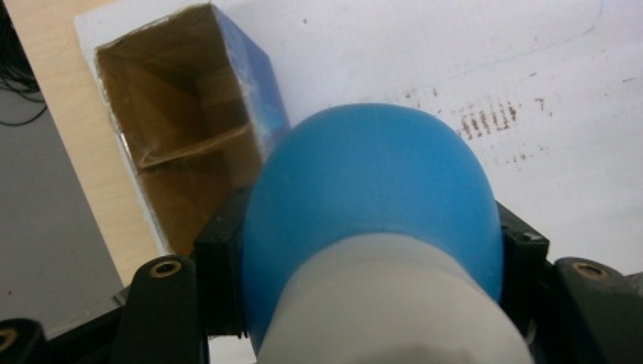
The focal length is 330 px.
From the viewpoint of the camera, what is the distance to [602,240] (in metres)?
0.41

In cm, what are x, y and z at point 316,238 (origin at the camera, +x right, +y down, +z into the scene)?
(-0.1, 1.2, 6.9)

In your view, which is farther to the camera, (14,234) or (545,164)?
(14,234)

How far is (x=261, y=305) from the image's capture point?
2.92 inches

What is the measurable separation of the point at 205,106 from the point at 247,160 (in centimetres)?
8.2

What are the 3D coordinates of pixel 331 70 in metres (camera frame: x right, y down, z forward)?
(0.011, -0.133, 0.392)

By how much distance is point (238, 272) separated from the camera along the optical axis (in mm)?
78

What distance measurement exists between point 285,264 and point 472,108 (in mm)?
384

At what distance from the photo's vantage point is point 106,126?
1.429 ft

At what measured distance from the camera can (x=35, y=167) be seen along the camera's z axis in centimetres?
112.4

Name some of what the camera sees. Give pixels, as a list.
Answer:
- tall blue carton (258, 84)

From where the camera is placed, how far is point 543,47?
14.73 inches

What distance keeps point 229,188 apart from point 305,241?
14.02 inches

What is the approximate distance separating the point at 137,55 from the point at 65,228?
46.32 inches

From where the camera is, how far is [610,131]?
1.261 ft

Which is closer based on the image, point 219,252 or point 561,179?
point 219,252

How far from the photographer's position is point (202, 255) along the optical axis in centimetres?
7.5
